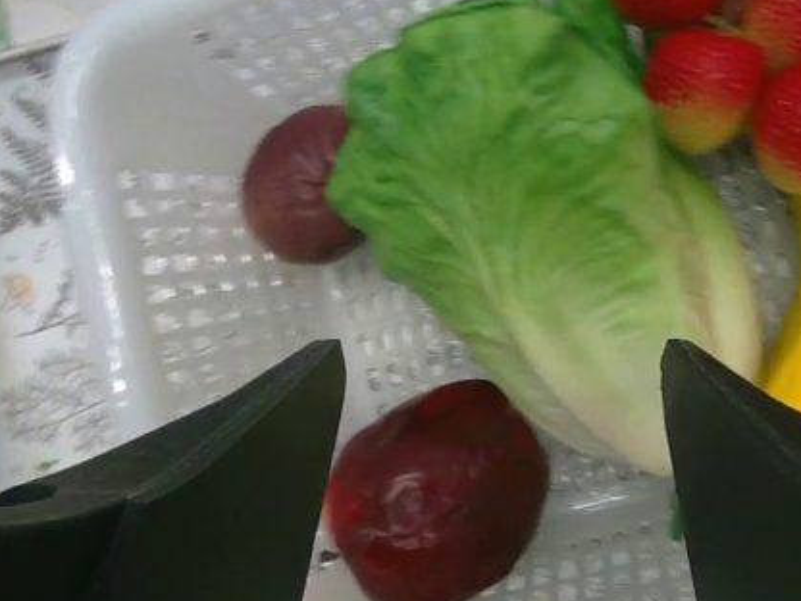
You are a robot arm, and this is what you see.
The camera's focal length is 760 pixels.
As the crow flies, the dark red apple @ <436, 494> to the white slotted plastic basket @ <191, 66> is 17.2 cm.
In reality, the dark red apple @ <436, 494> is 7.8 cm wide.
